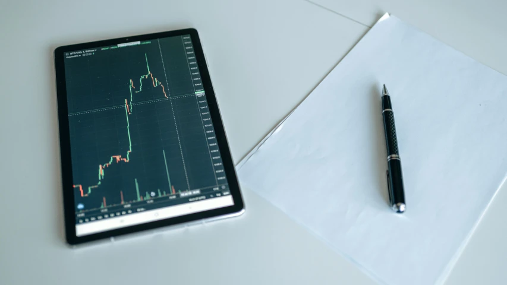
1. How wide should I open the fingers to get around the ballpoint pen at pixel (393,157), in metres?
0.01 metres
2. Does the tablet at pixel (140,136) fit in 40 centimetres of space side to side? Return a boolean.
true
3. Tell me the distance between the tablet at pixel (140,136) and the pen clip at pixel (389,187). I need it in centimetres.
25 centimetres
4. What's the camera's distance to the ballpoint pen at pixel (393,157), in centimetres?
58 centimetres
